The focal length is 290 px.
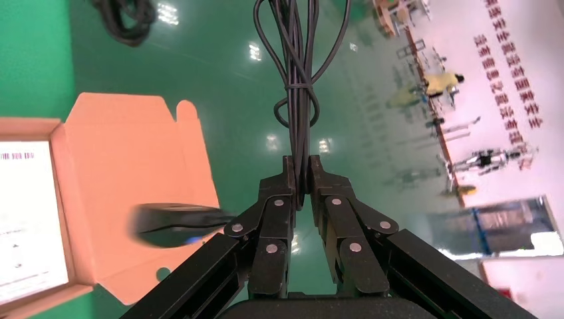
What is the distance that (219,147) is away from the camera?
610 millimetres

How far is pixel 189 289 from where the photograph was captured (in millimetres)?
75

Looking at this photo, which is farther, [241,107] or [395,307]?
[241,107]

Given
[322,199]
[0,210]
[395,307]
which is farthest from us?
[0,210]

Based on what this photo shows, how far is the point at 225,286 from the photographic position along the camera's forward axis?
8.9 cm

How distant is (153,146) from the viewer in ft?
1.61

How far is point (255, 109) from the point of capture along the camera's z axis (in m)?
0.73

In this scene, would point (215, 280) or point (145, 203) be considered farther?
point (145, 203)

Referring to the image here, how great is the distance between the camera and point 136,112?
1.596 feet

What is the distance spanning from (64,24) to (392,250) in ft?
1.95

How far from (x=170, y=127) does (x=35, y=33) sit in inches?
9.12

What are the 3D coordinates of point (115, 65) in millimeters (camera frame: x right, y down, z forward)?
(-294, -170, 502)

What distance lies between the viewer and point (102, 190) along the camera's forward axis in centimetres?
42.3

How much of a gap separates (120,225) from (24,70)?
0.859 ft

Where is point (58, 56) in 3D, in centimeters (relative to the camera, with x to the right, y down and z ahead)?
(-35.0, -16.5, 44.5)

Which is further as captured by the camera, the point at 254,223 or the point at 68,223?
the point at 68,223

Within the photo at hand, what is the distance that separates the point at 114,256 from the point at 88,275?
37mm

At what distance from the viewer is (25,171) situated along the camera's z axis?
382 mm

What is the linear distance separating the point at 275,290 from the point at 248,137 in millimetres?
623

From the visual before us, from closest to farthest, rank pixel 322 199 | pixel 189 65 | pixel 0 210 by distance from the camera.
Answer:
pixel 322 199 < pixel 0 210 < pixel 189 65

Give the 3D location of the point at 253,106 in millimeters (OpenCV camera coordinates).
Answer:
(-76, -141, 727)

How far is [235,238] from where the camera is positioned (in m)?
0.10
